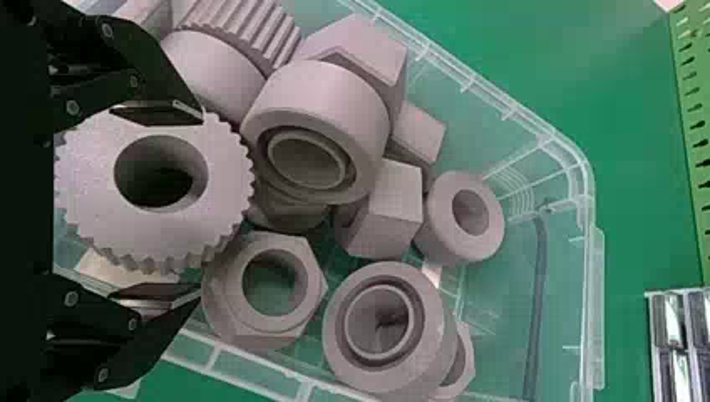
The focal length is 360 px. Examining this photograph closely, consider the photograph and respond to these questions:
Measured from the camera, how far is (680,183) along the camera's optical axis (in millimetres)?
685

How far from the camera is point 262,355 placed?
0.284 m

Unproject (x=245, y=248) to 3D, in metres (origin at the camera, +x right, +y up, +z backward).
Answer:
(-0.083, -0.033, -0.271)

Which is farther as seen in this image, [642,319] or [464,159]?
[642,319]

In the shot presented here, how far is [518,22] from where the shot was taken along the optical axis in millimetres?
653

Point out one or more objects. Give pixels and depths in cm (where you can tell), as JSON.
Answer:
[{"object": "hex nut", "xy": [310, 280], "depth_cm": 27.9}, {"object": "ridged ring", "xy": [79, 180]}]

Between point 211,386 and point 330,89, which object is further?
point 211,386

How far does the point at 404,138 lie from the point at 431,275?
0.516 feet

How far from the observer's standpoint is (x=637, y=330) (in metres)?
0.503

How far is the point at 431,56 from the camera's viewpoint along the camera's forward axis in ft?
0.976

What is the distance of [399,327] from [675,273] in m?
0.556

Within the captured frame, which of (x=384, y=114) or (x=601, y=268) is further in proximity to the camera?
(x=601, y=268)

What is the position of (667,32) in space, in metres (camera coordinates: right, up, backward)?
(0.776, 0.430, -0.895)

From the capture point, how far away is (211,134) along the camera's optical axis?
232 millimetres

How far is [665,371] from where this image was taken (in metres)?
0.468

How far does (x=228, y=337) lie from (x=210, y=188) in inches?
4.29

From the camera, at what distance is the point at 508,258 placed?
0.373m

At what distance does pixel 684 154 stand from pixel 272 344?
0.881 m
